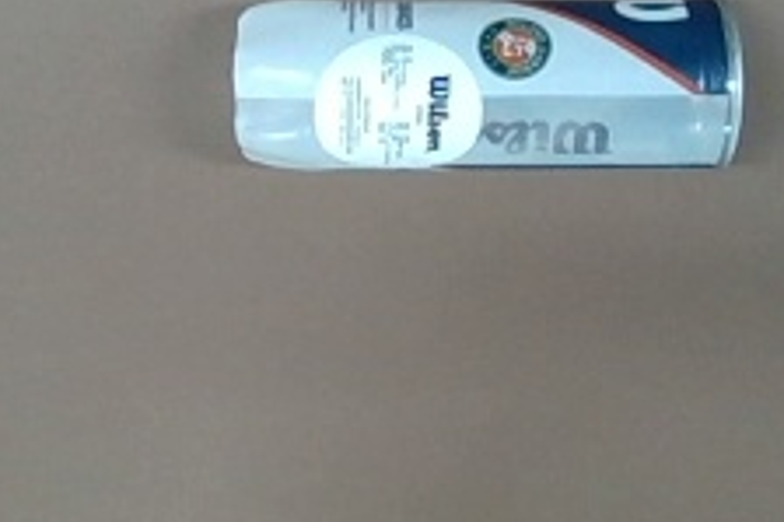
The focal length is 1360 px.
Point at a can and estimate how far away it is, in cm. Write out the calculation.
Location: (348, 82)
Edge pixels: (235, 86), (739, 81)
Size in the image = √((739 − 235)² + (86 − 81)²) = 504 px
Physical size ≈ 21.3 cm
Distance from the camera = focal length × physical size ÷ size in the image = 1360 × 21.3 ÷ 504 = 57.5 cm
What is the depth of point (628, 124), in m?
0.574
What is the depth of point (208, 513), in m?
0.681
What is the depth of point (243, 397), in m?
0.670
